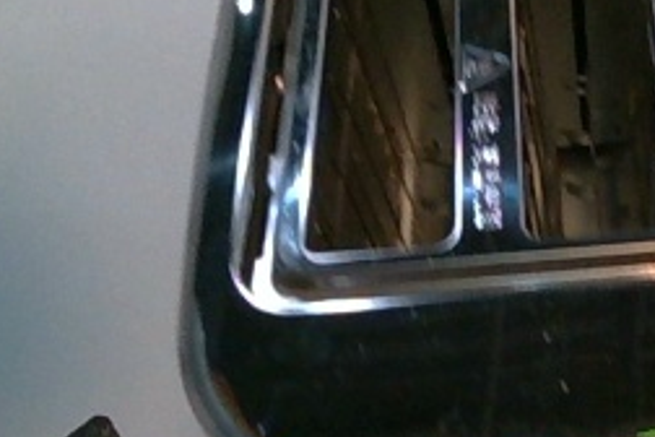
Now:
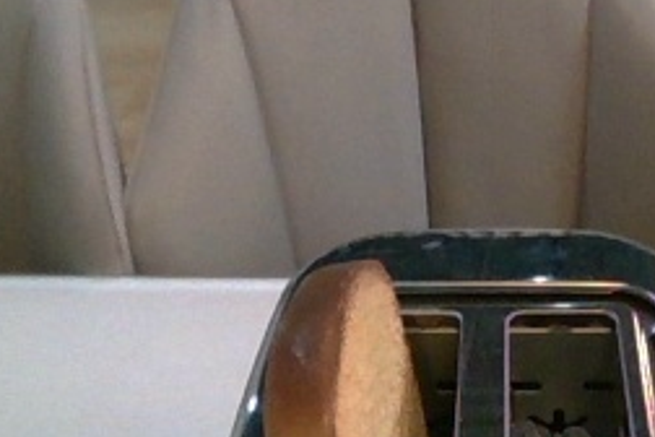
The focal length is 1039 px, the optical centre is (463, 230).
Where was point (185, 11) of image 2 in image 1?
out of view
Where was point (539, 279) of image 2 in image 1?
out of view
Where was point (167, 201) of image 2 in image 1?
out of view
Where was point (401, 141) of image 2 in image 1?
out of view
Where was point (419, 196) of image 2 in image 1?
out of view
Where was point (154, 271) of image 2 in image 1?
out of view
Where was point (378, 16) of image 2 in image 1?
out of view
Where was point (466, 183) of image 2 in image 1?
out of view
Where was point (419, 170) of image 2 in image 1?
out of view
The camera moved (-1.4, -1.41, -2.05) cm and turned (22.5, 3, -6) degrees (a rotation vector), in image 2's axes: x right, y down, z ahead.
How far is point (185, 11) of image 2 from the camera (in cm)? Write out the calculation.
Same point in image 1: out of view, so can't triangulate
Depth by eye ≈ 80.8 cm
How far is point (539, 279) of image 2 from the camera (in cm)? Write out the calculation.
Same point in image 1: out of view, so can't triangulate
Depth by eye ≈ 36.3 cm
